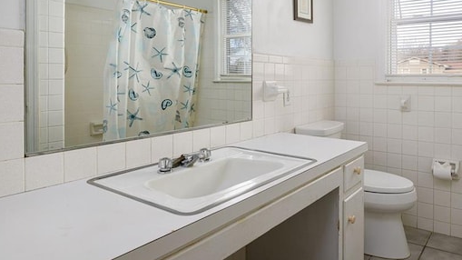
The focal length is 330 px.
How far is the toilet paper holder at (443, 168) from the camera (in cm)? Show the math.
Opposite edges: (431, 169), (458, 169)
Real size: about 20.2 cm
Apparent size = 458 - 431 = 27 px
Depth = focal length * real size / apparent size = 330 * 20.2 / 27 = 246.9 cm
